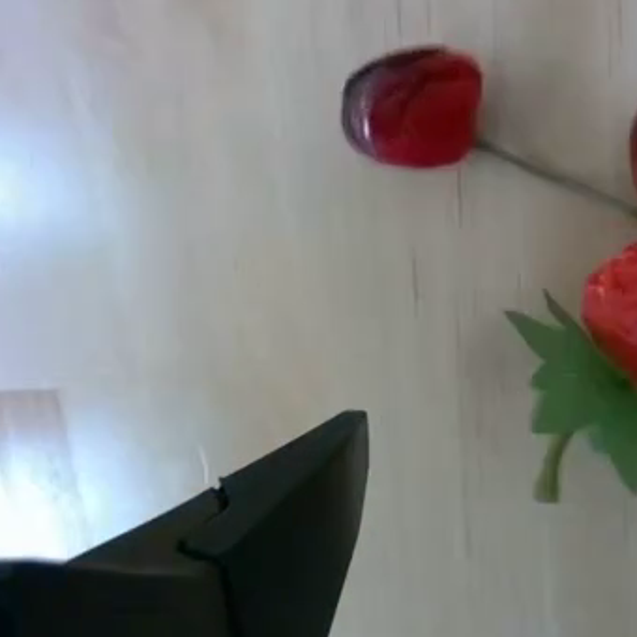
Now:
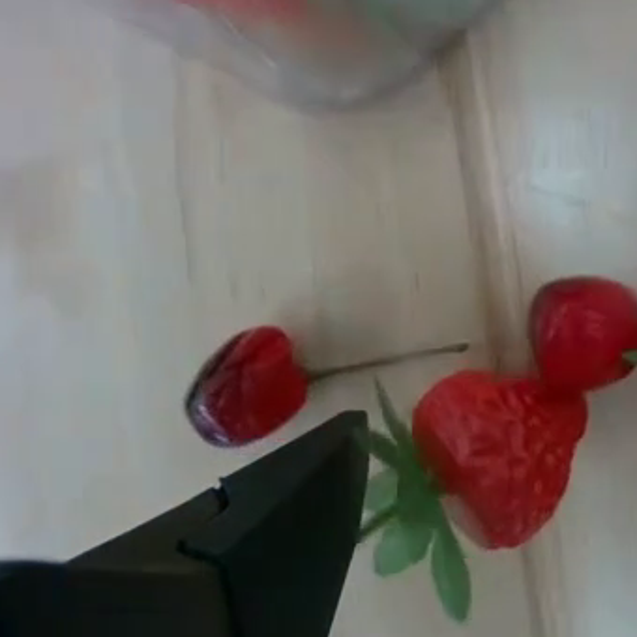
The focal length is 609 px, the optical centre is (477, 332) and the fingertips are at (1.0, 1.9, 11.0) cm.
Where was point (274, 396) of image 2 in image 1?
[443, 135]
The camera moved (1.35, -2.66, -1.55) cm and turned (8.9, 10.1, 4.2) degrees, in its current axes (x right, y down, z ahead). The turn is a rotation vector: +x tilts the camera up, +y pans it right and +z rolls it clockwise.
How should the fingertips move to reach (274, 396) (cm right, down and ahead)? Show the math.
Same point in image 1: (443, 135)
Lens distortion: small
Corrected for the turn = (443, 135) rotated by (-8.9, -10.1, -4.2) degrees = (325, 238)
Disparity in y = 238 − 396 = -158 px
Pixels from centre = 238 − 332 = -94 px
Depth = (focal length × move down − pixels from centre × move ahead) / disparity = (609 × (-2.66) − (-94) × (-1.55)) / (-158) = (-1619.94 − 145.7) / (-158) = -1765.64 / (-158) = 11.2 cm
Right of the camera = (x − centre x) × depth / focal length = (274 − 477) × 11.2 / 609 = -3.7 cm
Down from the camera = (y − centre y) × depth / focal length = (396 − 332) × 11.2 / 609 = 1.2 cm
From the fingertips = (right, down, depth) − fingertips = (-3.7, 1.2, 11.2) − (1.0, 1.9, 11.0) = (-4.7, -0.7, 0.2) cm
Between the fingers? maybe
